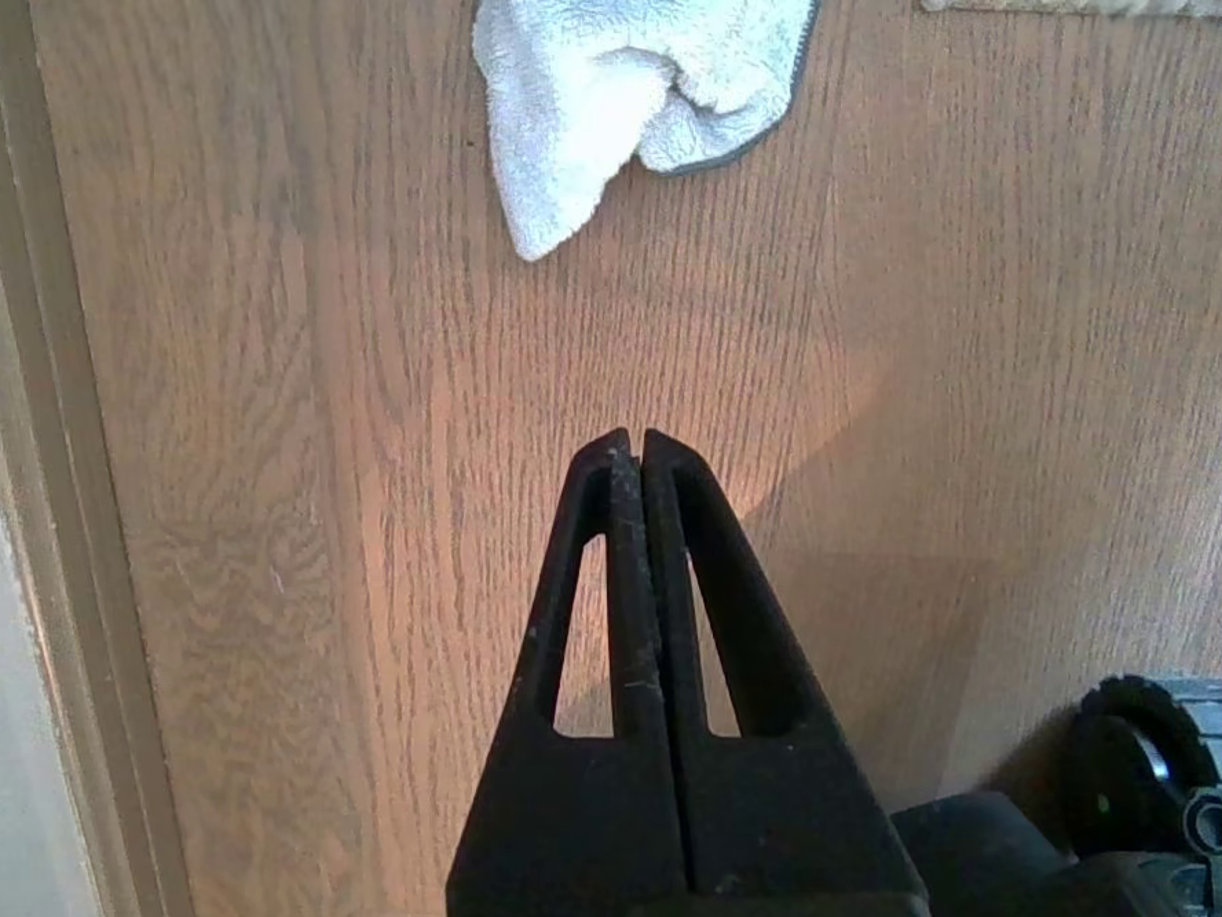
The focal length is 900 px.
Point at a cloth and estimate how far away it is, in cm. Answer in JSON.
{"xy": [635, 105], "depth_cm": 36.2}
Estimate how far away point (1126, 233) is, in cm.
43.4
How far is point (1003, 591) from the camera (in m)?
0.517
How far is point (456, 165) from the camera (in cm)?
42.6
